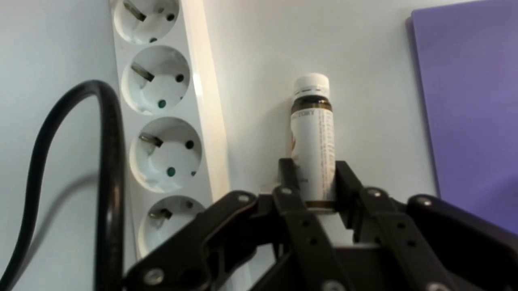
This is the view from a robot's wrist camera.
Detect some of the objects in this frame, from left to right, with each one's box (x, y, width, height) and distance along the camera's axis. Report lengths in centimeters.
white power strip: [110, 0, 120, 259], 16.5 cm
purple notebook: [412, 0, 106, 234], 17.4 cm

